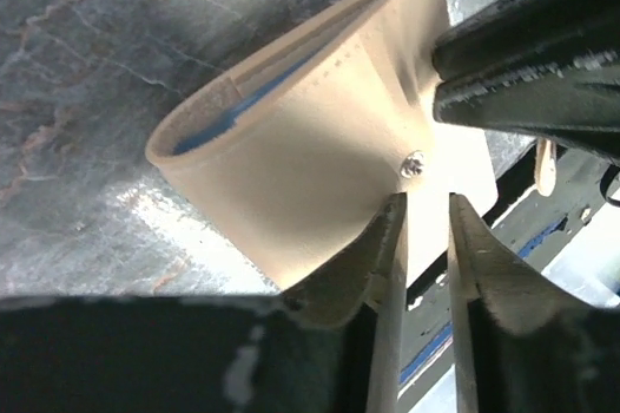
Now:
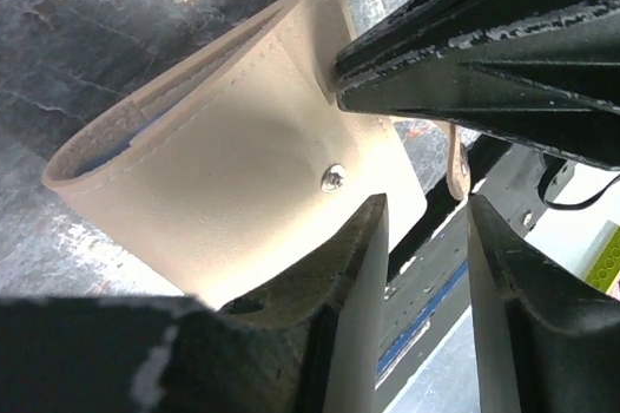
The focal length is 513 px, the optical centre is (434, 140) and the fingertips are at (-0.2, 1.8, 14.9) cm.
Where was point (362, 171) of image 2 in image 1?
[444, 160]
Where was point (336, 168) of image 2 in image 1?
[417, 154]
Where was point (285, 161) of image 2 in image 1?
[373, 146]
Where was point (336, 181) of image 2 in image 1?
[416, 167]
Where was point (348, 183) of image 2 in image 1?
[429, 172]
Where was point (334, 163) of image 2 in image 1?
[415, 149]
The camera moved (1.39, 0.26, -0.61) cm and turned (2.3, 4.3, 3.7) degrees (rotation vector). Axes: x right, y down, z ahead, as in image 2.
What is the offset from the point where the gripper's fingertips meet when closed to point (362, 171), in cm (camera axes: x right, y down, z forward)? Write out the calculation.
Match in image 1: (444, 160)
Lens distortion: small
With the camera's turn undone = (444, 160) rotated by (-2.3, -4.3, -3.7) degrees = (407, 181)
Disparity in x = 407 − 362 = 45 px
Pixels from centre = 407 − 434 = -27 px
Depth = (focal length × move right − pixels from centre × move ahead) / disparity = (513 × 1.39 − (-27) × (-0.61)) / 45 = (713.07 − 16.47) / 45 = 696.6 / 45 = 15.5 cm
Right of the camera = (x − centre x) × depth / focal length = (362 − 434) × 15.5 / 513 = -2.2 cm
Down from the camera = (y − centre y) × depth / focal length = (171 − 140) × 15.5 / 513 = 0.9 cm
From the fingertips = (right, down, depth) − fingertips = (-2.2, 0.9, 15.5) − (-0.2, 1.8, 14.9) = (-2.0, -0.9, 0.6) cm
Is that point where the fingertips would close? maybe
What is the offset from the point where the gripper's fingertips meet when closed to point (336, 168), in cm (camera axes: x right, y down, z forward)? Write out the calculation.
Match in image 1: (417, 154)
Lens distortion: small
With the camera's turn undone = (417, 154) rotated by (-2.3, -4.3, -3.7) degrees = (380, 177)
Disparity in x = 380 − 336 = 44 px
Pixels from centre = 380 − 434 = -54 px
Depth = (focal length × move right − pixels from centre × move ahead) / disparity = (513 × 1.39 − (-54) × (-0.61)) / 44 = (713.07 − 32.94) / 44 = 680.13 / 44 = 15.5 cm
Right of the camera = (x − centre x) × depth / focal length = (336 − 434) × 15.5 / 513 = -3.0 cm
Down from the camera = (y − centre y) × depth / focal length = (168 − 140) × 15.5 / 513 = 0.8 cm
From the fingertips = (right, down, depth) − fingertips = (-3.0, 0.8, 15.5) − (-0.2, 1.8, 14.9) = (-2.8, -1.0, 0.6) cm
Is that point where the fingertips would close? maybe
